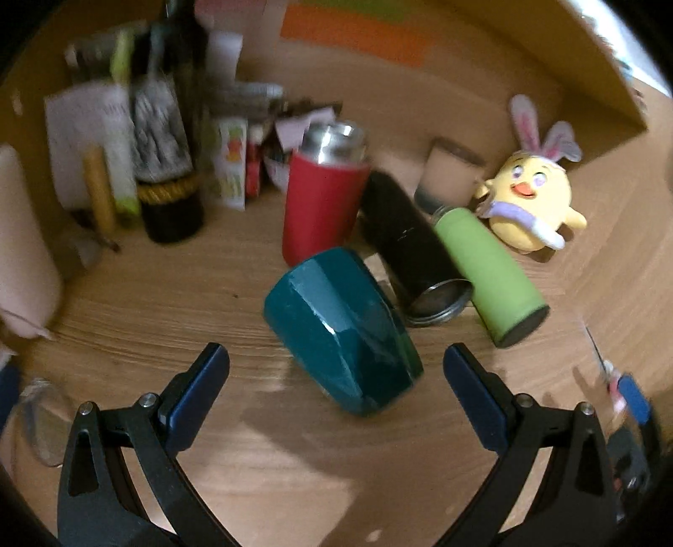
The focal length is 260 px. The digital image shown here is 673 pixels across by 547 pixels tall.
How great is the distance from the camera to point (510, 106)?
1.011ft

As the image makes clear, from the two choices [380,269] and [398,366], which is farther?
[380,269]

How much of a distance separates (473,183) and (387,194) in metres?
0.16

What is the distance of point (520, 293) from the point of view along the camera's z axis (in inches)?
7.50

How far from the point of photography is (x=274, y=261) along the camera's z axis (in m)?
0.24

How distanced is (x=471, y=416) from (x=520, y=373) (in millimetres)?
189

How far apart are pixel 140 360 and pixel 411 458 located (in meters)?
0.20

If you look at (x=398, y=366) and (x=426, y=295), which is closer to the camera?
(x=398, y=366)

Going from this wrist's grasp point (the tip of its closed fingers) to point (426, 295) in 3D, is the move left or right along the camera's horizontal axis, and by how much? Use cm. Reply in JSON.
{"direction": "right", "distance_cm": 7.2}

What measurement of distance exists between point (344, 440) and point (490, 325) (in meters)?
0.17

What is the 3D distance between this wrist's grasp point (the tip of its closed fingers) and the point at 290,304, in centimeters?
3.0

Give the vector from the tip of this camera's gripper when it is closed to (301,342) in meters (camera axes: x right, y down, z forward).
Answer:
(-0.019, 0.003, 0.005)

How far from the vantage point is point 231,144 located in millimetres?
236

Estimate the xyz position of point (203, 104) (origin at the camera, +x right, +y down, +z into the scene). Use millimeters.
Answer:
(-124, -157, 179)

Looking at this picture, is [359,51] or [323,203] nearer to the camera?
[323,203]

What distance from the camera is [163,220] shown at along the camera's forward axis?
202 mm

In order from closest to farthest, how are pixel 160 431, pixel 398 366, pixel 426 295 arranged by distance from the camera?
pixel 160 431, pixel 398 366, pixel 426 295

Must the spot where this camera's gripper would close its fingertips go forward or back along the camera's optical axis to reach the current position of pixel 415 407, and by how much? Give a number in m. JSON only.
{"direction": "forward", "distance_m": 0.031}

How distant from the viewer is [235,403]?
0.14 meters

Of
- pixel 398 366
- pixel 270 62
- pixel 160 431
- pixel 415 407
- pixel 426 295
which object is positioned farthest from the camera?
pixel 270 62

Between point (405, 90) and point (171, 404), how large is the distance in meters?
0.43

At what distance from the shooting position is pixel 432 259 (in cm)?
19.4

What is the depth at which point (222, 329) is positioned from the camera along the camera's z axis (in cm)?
17.6

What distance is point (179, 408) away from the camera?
0.06m

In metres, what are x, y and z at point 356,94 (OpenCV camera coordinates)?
(0.030, -0.259, 0.310)

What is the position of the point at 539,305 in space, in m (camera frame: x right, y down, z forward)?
(0.181, 0.029, 0.175)

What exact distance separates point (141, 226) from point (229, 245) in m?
0.12
